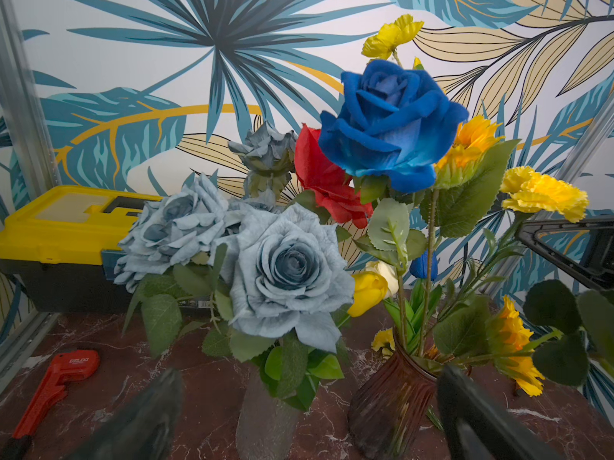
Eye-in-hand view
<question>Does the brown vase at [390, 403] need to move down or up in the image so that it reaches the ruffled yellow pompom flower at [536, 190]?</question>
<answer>up</answer>
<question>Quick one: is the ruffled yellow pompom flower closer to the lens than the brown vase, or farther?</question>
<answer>closer</answer>
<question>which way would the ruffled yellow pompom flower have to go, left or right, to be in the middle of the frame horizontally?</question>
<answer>left</answer>
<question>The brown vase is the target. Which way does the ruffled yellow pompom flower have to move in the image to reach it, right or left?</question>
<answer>left</answer>
